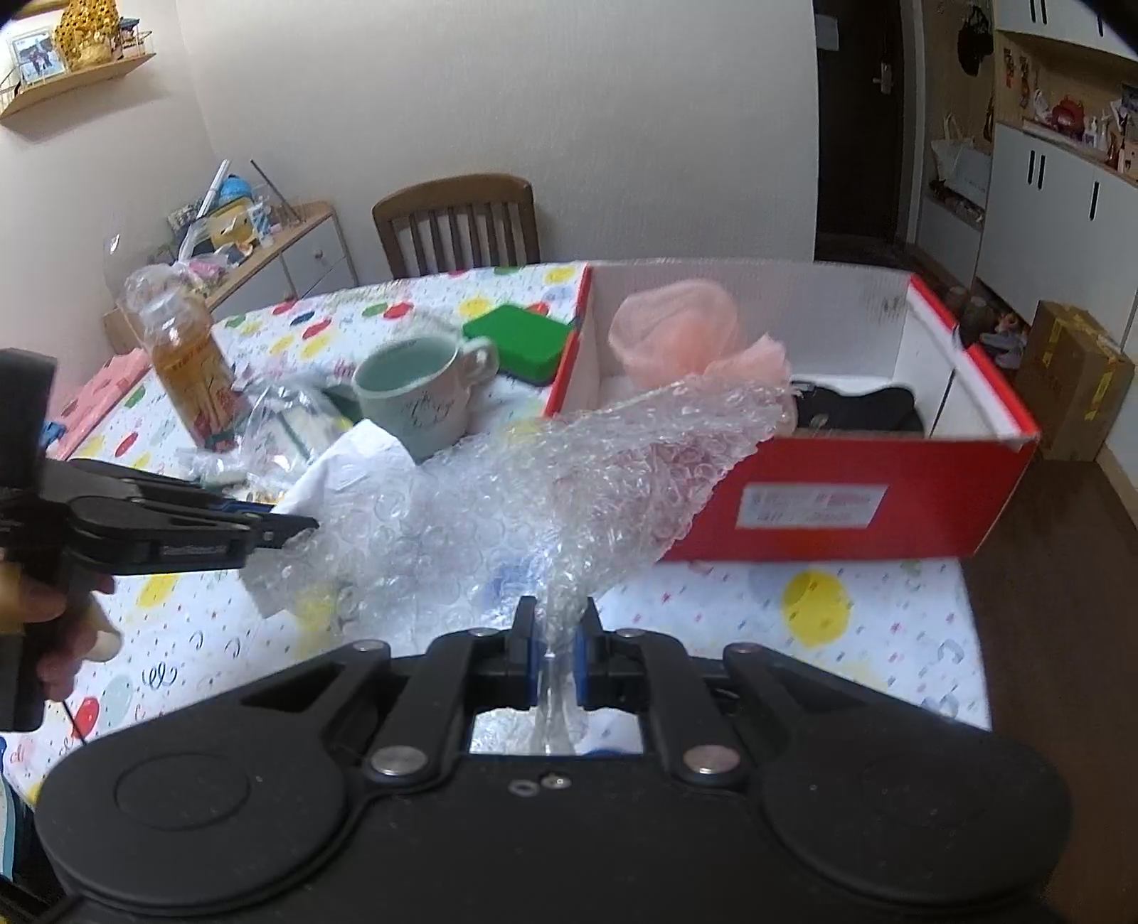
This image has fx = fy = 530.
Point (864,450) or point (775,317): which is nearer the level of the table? point (775,317)
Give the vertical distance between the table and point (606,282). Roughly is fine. 3 inches
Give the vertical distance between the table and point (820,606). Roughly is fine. 0 inches
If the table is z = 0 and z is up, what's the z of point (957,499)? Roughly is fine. 2 inches
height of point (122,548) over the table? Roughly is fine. 7 inches
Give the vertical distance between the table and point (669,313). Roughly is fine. 4 inches
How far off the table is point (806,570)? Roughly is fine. 0 inches
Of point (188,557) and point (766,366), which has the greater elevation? point (188,557)
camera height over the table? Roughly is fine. 10 inches
